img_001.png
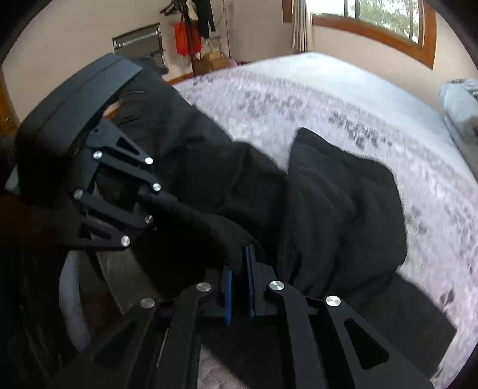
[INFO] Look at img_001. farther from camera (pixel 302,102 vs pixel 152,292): pixel 302,102
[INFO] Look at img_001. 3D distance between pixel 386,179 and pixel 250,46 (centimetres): 252.7
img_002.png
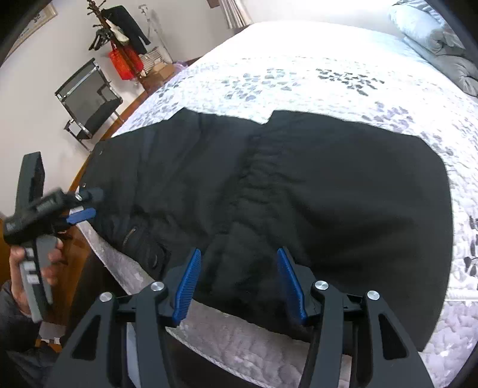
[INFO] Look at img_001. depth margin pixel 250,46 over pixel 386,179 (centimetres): 149.8
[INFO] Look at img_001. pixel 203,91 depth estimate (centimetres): 55.7
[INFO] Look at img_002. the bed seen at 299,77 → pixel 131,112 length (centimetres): 212.5
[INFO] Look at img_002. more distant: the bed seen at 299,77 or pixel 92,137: pixel 92,137
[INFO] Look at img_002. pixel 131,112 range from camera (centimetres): 170.7
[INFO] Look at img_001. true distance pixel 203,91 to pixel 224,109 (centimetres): 21.3
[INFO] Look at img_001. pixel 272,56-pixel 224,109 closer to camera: pixel 224,109
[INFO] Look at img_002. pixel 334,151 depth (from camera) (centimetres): 14.2
